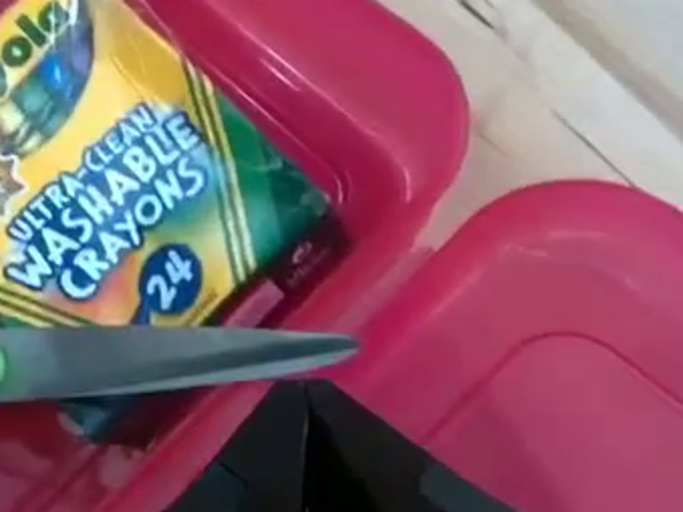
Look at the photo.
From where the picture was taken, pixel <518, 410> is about one hundred forty-three millimetres away.
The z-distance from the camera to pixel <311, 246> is one hundred forty-nine millimetres.
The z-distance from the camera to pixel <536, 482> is one hundred thirty-nine millimetres.
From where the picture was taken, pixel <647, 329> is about one hundred forty-six millimetres away.
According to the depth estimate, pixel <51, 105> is one hundred forty-one millimetres from the camera.
